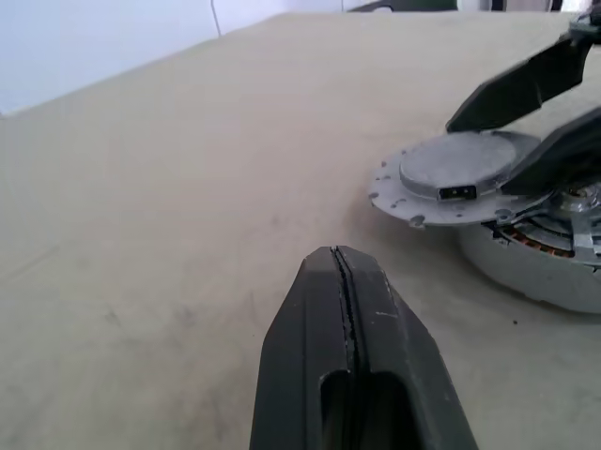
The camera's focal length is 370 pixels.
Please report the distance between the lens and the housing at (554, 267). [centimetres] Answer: The depth is 14.3 cm.
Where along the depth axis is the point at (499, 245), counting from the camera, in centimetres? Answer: Maybe 15.3 cm.
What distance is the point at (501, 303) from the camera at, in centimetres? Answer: I'd estimate 15.9 cm.
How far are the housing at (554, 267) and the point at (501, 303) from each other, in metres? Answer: Best guess: 0.027 m.
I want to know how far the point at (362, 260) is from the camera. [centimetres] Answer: I'd estimate 8.3 cm.
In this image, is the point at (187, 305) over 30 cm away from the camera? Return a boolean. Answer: False
